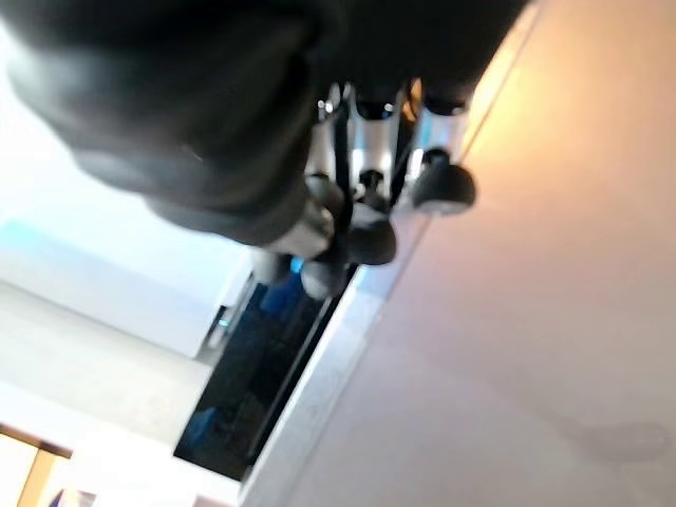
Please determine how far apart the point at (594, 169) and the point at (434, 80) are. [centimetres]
12.8 cm
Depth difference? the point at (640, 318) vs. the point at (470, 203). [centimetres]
4.1 cm
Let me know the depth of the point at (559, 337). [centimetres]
15.9 cm
